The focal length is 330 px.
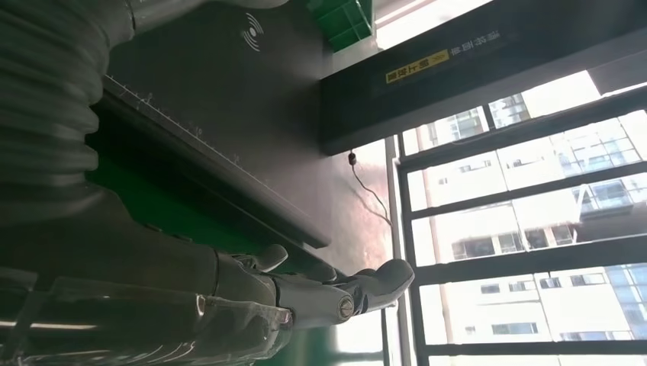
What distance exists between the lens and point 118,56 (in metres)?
0.251

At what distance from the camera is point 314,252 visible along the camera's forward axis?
1.546ft

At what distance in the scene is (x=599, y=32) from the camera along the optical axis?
352 millimetres

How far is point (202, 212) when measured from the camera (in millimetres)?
363

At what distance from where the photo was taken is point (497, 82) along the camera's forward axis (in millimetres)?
398

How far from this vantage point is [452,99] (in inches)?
16.58

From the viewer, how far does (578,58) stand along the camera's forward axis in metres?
0.363

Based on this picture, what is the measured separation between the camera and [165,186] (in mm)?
323
